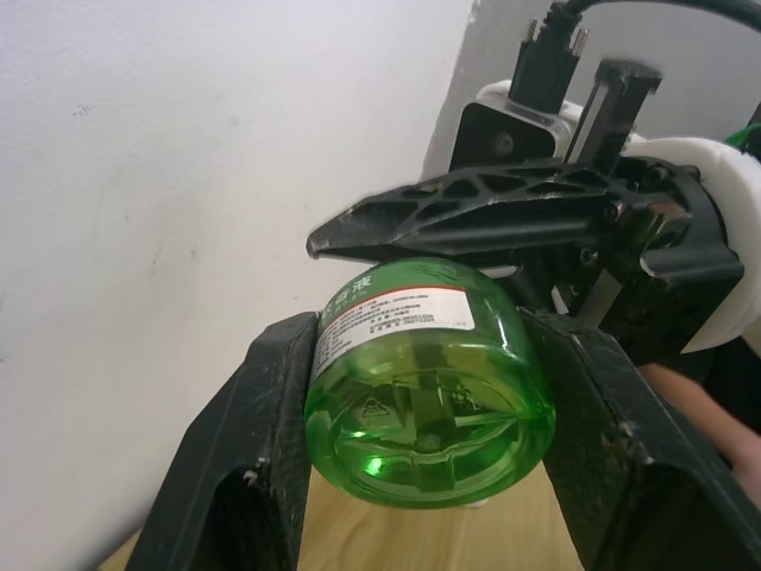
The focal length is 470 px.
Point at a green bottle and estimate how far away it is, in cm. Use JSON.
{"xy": [432, 409], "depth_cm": 7.7}
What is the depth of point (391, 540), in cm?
32.2
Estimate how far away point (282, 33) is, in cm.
35.7
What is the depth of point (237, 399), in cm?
6.7
